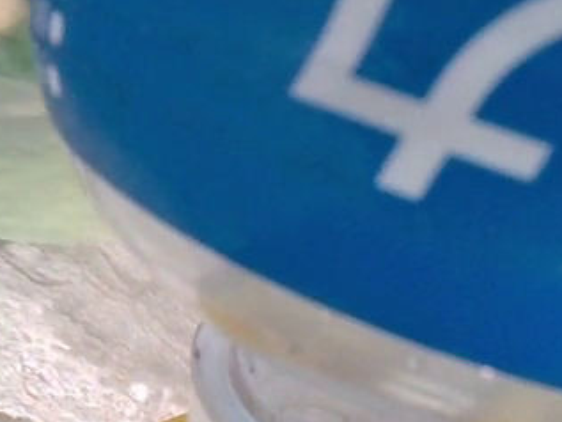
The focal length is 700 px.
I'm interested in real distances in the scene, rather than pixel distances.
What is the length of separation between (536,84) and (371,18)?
1.3 centimetres

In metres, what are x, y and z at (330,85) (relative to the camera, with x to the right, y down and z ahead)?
(0.004, -0.010, 0.053)

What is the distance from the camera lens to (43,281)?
0.422 metres

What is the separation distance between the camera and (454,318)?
0.175 ft

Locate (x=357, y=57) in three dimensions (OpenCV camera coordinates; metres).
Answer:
(0.006, -0.012, 0.053)

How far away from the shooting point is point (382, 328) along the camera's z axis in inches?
2.14

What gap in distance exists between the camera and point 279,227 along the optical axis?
0.181 feet

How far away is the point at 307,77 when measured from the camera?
0.054 metres

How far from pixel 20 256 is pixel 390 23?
406 millimetres

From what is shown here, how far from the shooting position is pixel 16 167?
171 mm

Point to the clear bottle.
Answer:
(442, 38)

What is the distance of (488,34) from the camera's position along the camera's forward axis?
0.167 ft

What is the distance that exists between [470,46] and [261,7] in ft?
0.054

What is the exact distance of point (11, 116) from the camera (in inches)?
6.00

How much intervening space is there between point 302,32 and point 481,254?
2.2 cm
